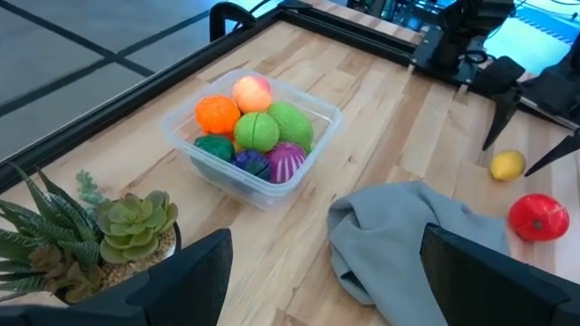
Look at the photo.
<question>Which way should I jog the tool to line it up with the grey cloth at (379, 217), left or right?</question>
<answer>From what I can see, right.</answer>
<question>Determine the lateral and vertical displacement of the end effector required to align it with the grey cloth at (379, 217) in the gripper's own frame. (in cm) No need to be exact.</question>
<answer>The gripper should go 8 cm right and 9 cm down.</answer>
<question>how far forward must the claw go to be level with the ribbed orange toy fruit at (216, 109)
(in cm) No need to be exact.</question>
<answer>Approx. 29 cm.</answer>
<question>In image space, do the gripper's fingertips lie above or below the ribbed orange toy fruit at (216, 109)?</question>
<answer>The gripper's fingertips appear below the ribbed orange toy fruit at (216, 109) in the photo.</answer>
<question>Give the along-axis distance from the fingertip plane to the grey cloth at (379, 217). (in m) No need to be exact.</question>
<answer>That'd be 0.21 m.</answer>
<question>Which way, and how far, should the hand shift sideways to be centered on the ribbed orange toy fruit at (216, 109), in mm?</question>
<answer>Best guess: 101 mm left.</answer>
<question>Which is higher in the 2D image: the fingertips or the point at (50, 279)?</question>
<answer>In the 2D image, the fingertips appear higher than the point at (50, 279).</answer>
